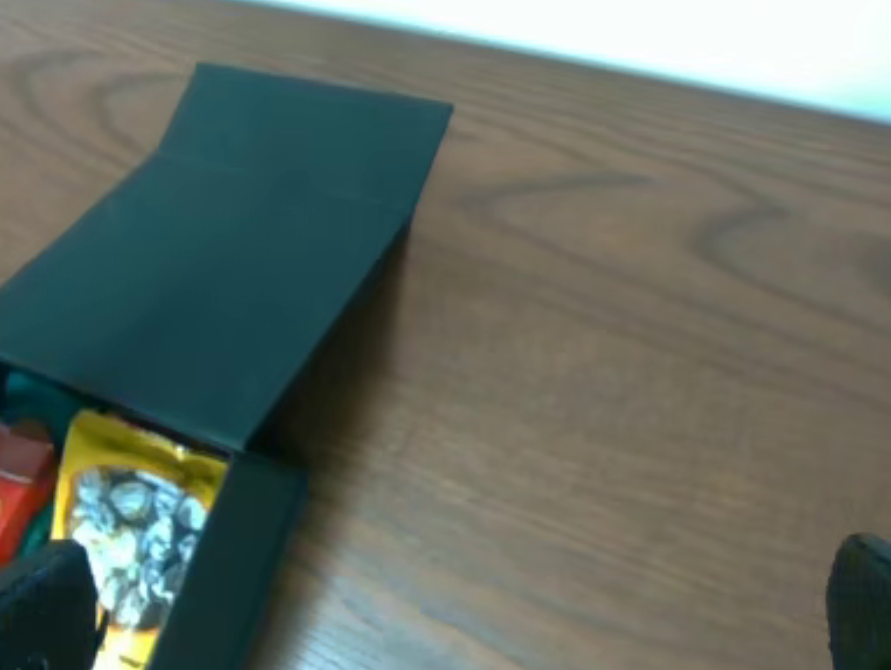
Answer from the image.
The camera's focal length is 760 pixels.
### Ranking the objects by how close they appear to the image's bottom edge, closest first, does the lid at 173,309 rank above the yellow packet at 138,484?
no

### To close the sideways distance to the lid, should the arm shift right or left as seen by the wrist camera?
left

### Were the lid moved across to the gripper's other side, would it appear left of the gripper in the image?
no

